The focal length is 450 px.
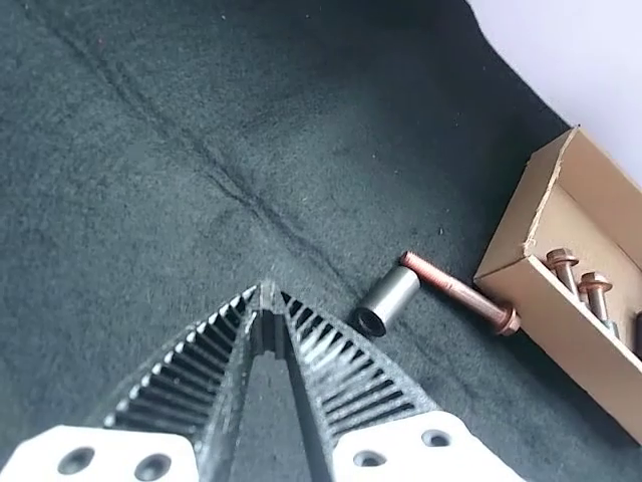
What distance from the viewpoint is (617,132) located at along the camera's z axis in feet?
1.300

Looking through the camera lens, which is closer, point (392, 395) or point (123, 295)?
point (392, 395)

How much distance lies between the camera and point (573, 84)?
0.391 m

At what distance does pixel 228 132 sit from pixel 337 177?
0.062m

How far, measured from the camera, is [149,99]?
21.4cm

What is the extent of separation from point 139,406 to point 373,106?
241 mm

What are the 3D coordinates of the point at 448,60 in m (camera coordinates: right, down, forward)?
(0.098, -0.138, 0.347)

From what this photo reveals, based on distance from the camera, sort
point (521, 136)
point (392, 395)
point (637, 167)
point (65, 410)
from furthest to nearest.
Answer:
1. point (637, 167)
2. point (521, 136)
3. point (65, 410)
4. point (392, 395)

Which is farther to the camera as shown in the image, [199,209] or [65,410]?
[199,209]

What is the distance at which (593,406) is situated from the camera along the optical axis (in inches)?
10.15

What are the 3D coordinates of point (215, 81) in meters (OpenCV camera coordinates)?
(-0.055, -0.083, 0.236)

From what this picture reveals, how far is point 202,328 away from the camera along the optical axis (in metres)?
0.107

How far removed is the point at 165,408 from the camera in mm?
85

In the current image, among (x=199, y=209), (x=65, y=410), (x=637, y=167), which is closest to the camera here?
(x=65, y=410)

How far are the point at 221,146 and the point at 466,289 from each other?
0.147 m

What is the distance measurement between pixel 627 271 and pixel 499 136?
13.4 centimetres

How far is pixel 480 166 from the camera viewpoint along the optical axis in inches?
12.15

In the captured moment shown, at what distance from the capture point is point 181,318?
0.177 metres

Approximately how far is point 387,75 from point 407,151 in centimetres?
6.1

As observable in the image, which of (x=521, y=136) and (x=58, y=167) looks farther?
(x=521, y=136)

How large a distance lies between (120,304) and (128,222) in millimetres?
35

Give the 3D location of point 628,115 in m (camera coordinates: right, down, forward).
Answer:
(0.260, -0.107, 0.384)

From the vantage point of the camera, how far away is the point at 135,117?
0.676 ft
